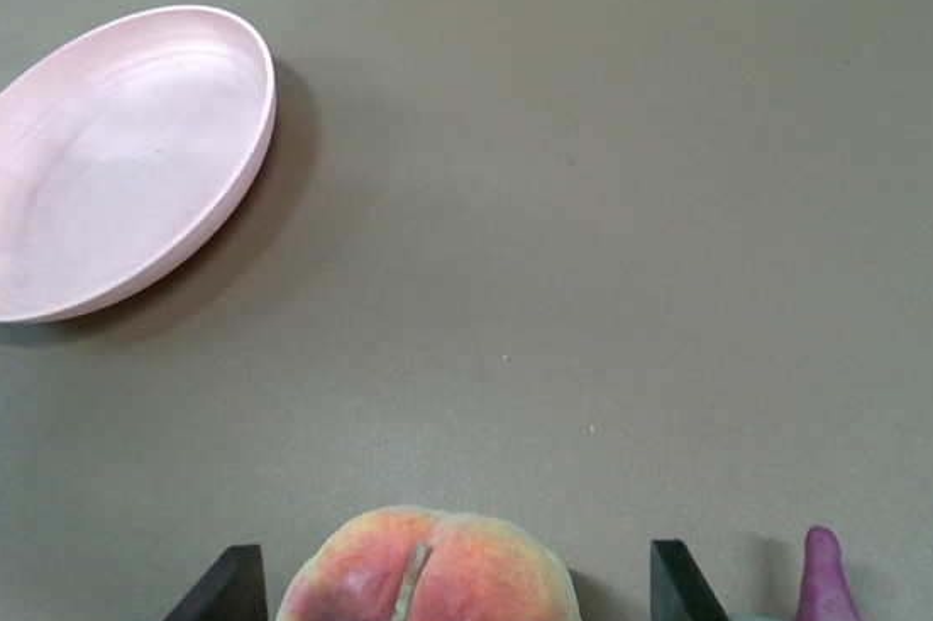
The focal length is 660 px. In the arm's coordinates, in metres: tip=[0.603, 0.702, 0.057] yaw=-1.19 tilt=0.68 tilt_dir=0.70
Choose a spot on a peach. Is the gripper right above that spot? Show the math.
Peach: at (432, 620)
Where the gripper would land: (458, 555)
Error right in the image: about -0.004 m
Error up in the image: about -0.016 m
Image right, in the arm's axes = (cos(yaw), sin(yaw)) = (cos(-1.19), sin(-1.19)) = (0.372, -0.928)
Image up, in the arm's axes = (-sin(yaw), cos(yaw)) = (0.928, 0.372)
Move = error right * image right + error up * image up = -0.004 * (0.372, -0.928) + (-0.016) * (0.928, 0.372) = (-0.016, -0.002) m
Target = tip + move = (0.603, 0.702) + (-0.016, -0.002) = (0.587, 0.700) m
Distance to move = sqrt((-0.016)^2 + (-0.002)^2) = 0.016 m
Lined up (within 0.02 m)? 0.016 < 0.02, so yes
